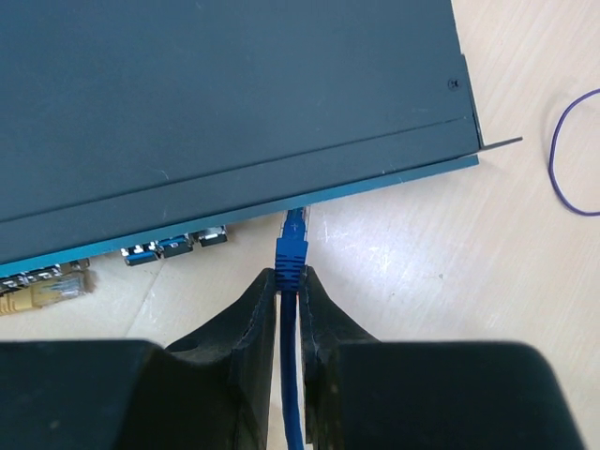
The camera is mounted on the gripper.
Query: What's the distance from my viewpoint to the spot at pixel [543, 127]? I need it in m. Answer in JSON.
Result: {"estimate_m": 0.205}
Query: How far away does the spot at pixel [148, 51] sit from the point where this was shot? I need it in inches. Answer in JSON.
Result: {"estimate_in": 5.7}
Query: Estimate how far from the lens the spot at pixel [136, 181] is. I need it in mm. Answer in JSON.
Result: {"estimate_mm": 145}
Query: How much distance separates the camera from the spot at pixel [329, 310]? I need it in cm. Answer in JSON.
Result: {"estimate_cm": 9.7}
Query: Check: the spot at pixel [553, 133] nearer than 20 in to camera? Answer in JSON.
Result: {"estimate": true}
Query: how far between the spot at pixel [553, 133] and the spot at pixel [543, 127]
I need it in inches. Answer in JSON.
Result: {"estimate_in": 0.3}
